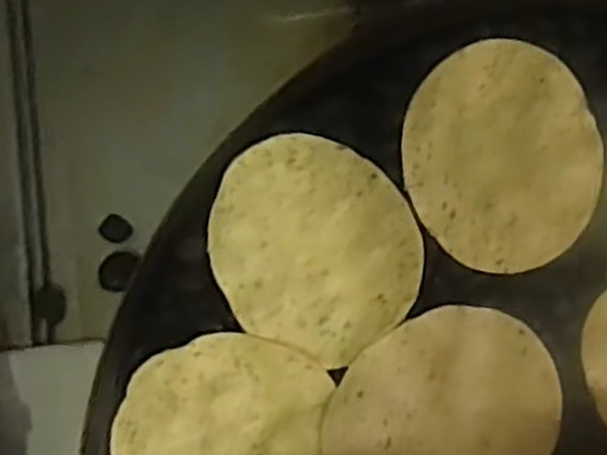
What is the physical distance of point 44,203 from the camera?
24.30 inches

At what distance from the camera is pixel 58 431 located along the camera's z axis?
0.58 meters

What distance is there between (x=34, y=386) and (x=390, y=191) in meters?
0.27

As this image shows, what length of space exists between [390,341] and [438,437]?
63mm

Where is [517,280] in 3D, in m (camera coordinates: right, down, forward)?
(0.129, 0.032, 0.476)

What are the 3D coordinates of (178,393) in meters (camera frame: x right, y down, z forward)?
(-0.068, 0.098, 0.513)

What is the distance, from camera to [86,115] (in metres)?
0.62

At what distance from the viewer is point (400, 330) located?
47.4 centimetres

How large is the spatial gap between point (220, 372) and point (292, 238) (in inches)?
3.53

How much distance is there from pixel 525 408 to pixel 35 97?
400mm

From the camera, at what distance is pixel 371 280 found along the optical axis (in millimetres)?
491

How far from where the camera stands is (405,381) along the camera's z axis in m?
0.48

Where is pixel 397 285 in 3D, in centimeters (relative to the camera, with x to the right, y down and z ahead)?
(5.7, 3.4, 48.4)

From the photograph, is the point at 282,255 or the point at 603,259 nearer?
the point at 603,259

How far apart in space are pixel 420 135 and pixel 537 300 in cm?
12.4

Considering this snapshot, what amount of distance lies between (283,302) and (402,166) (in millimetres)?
108

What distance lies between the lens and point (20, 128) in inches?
24.74

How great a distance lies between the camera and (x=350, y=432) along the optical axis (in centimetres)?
47.8

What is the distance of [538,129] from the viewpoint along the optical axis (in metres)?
0.48
